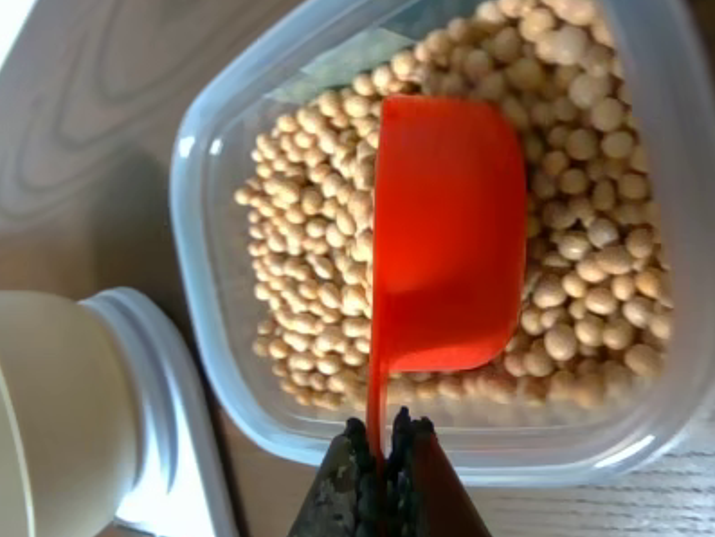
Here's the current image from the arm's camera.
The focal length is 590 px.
the spot at [296, 45] camera range:
6.0 inches
distance from camera to the spot at [573, 74]:
4.7 inches
depth reading for the spot at [78, 496]:
11.6 inches
distance from the spot at [514, 110] to the spot at [571, 195]:
0.9 inches
Euclidean distance the spot at [573, 74] to the spot at [296, 45]:
2.8 inches
lens-to-spot at [571, 195] distance:
4.8 inches
less depth (the spot at [249, 451] vs the spot at [451, 420]):
the spot at [451, 420]
